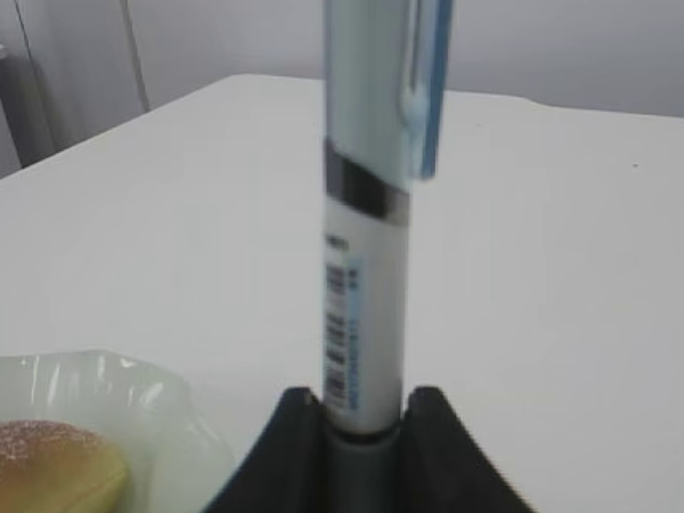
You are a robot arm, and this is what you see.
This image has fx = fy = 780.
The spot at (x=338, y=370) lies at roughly 10.5 cm from the camera.
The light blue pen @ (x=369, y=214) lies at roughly 9.4 cm from the camera.
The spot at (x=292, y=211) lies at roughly 68.0 cm from the camera.
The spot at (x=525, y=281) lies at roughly 53.6 cm from the camera.
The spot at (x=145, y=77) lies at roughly 132.4 cm from the camera.
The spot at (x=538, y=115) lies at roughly 83.9 cm from the camera.
